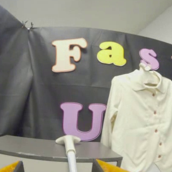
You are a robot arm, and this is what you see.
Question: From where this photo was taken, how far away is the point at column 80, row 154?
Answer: 411 mm.

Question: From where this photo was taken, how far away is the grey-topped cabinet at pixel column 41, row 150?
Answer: 403 mm.

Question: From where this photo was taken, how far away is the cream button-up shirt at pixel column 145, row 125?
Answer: 582 mm.

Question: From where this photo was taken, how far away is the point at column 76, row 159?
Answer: 359 mm.

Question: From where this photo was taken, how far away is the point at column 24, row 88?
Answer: 787 mm.

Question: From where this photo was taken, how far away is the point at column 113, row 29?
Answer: 2758 mm.

